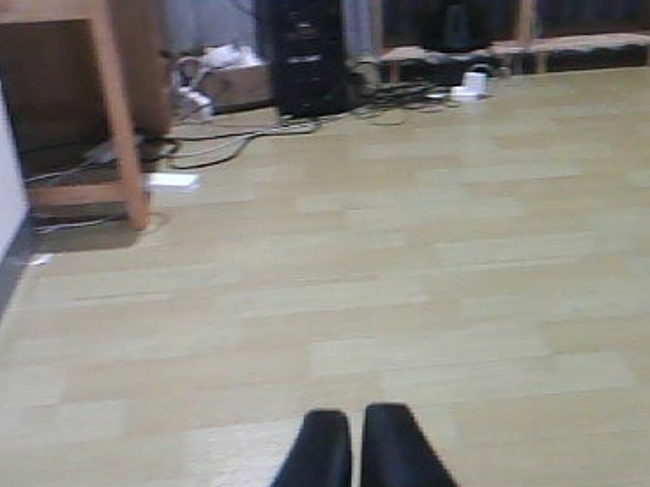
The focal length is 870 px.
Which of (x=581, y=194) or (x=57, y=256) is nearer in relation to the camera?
(x=57, y=256)

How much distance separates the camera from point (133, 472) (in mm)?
1498

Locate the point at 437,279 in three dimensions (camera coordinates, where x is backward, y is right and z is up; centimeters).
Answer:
(-202.7, 26.2, -8.5)

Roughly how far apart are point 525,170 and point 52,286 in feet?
4.522

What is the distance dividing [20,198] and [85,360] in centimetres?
60.0

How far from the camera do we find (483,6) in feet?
11.931

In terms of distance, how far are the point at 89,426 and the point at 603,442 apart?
915 millimetres

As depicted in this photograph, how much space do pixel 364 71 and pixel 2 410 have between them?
2.332m

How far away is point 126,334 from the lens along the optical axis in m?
1.896

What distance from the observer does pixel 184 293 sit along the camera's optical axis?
2036mm

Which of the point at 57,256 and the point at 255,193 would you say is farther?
the point at 255,193

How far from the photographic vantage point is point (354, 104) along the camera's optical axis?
3.217 metres

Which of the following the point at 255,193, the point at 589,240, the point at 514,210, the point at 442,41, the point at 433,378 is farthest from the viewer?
the point at 442,41

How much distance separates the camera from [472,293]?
195.8 cm

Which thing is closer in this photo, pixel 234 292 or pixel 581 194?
pixel 234 292

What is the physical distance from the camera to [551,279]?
1.996 meters

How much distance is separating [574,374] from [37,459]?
3.248 ft

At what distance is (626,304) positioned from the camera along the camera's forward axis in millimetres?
1879

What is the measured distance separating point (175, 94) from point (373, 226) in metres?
1.219

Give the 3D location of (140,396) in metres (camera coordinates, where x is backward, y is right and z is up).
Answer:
(-1.689, -0.352, -0.293)

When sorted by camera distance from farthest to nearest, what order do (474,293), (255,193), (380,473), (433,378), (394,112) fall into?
(394,112) > (255,193) > (474,293) > (433,378) > (380,473)

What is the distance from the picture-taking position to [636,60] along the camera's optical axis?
3.562 metres

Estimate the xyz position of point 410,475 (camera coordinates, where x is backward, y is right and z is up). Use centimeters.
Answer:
(-9.6, 0.9, -2.6)
